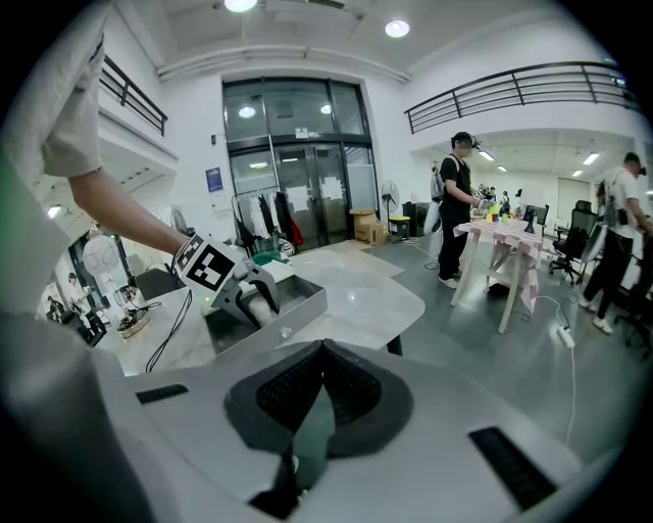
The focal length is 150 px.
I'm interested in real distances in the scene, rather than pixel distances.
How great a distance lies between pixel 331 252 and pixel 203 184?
3.095m

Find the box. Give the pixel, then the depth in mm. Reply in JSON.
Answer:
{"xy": [295, 314], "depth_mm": 272}

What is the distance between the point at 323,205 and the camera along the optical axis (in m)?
3.421

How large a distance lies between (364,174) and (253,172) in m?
2.658

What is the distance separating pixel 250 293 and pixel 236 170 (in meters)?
3.452

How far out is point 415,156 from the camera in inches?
138.79

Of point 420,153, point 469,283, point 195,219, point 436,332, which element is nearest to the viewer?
point 436,332

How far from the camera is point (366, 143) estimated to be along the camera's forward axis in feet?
10.686

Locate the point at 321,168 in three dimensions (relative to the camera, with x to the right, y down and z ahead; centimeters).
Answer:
(-10.6, -219.7, 313.9)

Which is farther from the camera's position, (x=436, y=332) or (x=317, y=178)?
(x=317, y=178)

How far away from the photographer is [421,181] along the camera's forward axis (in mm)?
3819

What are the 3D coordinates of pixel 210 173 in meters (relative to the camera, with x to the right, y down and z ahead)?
(-2.150, -1.713, 2.209)

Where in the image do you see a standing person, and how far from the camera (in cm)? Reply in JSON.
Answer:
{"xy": [451, 209], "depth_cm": 118.9}

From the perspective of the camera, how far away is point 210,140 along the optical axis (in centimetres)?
200.8

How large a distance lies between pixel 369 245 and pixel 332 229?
3.314 ft

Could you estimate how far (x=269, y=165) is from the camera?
2.778 m

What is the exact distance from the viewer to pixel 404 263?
2205 millimetres

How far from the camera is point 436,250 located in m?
2.456

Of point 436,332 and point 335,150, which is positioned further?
point 335,150
